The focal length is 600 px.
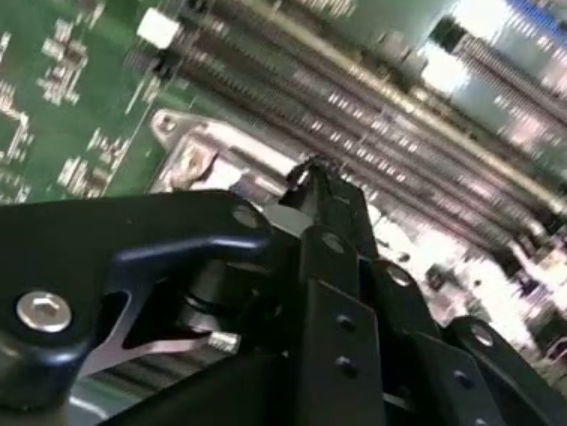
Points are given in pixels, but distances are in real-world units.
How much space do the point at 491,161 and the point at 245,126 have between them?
0.267ft

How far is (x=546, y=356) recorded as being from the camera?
0.227m

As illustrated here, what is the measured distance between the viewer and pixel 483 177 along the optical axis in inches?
7.82

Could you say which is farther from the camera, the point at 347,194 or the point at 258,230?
the point at 347,194

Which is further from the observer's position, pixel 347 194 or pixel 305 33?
pixel 305 33

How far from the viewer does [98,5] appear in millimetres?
170

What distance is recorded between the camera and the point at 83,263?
8.5 cm

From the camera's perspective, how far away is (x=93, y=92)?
183 millimetres

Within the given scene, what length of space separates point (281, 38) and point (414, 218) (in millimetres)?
77

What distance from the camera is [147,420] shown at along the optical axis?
7.0cm

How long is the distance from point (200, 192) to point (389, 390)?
0.168ft

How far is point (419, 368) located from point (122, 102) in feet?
0.424

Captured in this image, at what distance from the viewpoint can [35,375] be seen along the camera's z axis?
69 millimetres

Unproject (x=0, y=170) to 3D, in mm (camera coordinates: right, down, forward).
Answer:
(-93, -14, 194)

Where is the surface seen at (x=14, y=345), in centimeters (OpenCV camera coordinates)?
(-3.1, 1.5, 6.8)

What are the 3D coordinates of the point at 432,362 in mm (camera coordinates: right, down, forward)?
(24, 24, 94)

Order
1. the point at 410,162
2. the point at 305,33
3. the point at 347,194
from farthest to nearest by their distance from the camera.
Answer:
1. the point at 410,162
2. the point at 305,33
3. the point at 347,194

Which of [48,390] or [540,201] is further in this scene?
[540,201]

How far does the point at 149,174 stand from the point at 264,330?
10.2 cm

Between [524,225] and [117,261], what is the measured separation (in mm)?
161

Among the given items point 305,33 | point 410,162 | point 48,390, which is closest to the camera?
point 48,390

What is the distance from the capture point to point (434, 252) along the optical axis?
0.703ft

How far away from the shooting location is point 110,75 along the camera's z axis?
0.592ft
